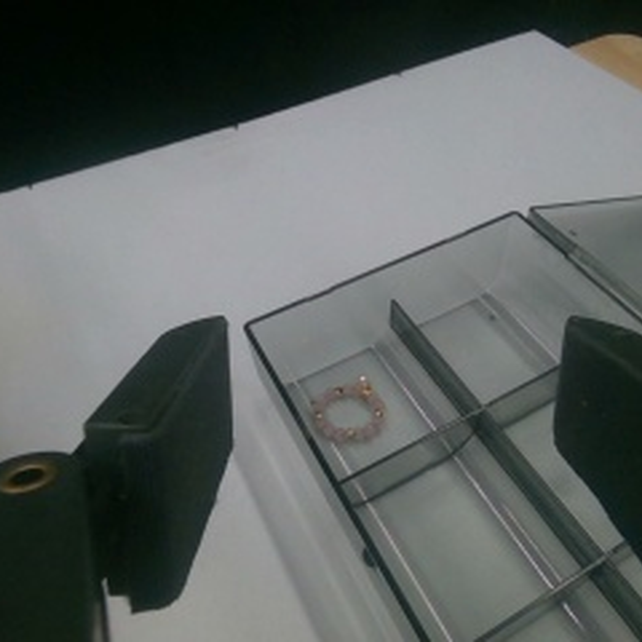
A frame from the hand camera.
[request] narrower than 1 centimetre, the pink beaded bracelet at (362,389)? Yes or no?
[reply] no
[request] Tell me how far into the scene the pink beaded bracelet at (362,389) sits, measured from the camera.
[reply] About 24.3 centimetres.
